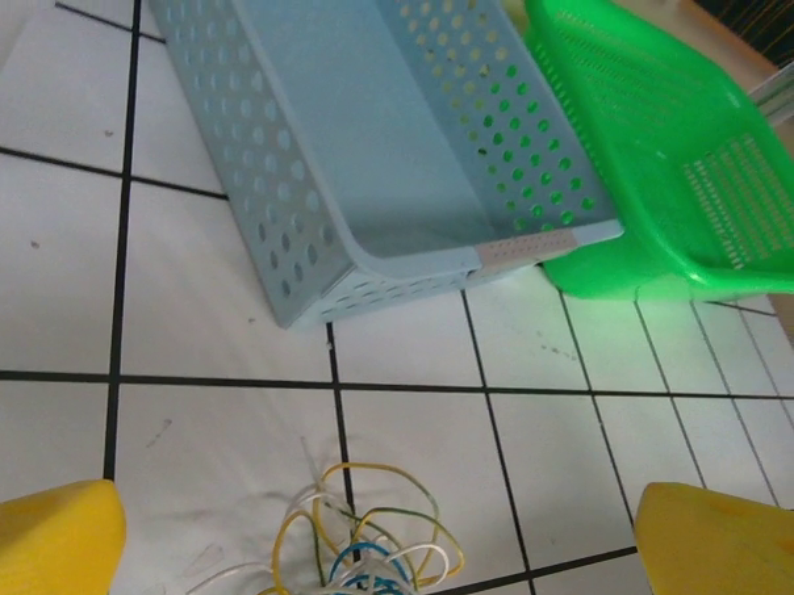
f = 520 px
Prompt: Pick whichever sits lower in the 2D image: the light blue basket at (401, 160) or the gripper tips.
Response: the gripper tips

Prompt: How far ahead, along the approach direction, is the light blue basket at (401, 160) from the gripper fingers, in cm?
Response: 29.4 cm

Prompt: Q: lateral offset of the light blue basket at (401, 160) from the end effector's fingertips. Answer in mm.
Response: right: 18 mm

